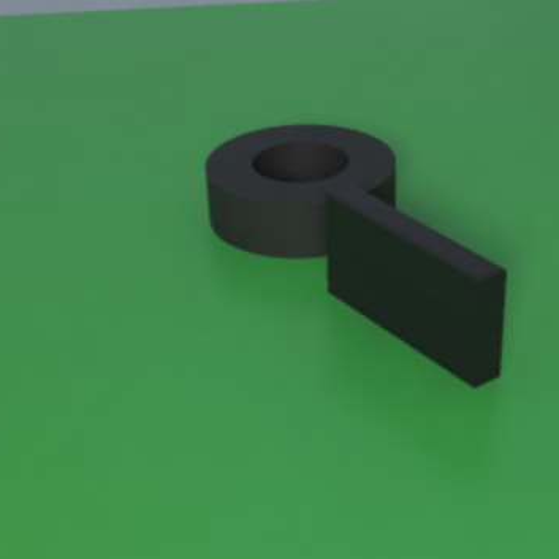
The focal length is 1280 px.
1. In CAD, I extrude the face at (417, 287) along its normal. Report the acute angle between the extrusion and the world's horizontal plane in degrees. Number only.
0
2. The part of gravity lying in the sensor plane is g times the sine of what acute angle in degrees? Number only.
61
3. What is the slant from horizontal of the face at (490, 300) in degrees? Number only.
90
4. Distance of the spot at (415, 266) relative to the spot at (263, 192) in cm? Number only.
8
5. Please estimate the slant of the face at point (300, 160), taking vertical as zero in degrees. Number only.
0
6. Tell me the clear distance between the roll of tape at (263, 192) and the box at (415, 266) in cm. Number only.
2
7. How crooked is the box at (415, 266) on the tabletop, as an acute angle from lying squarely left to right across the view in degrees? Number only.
55
